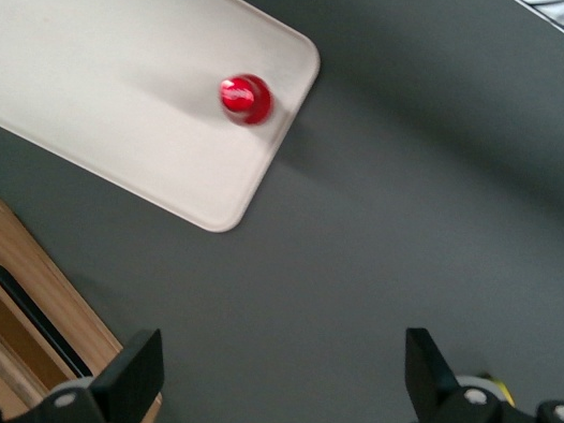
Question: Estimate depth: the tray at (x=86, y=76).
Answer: 503 mm

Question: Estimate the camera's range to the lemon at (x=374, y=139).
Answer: I can't answer that: there isn't a lemon in the photo.

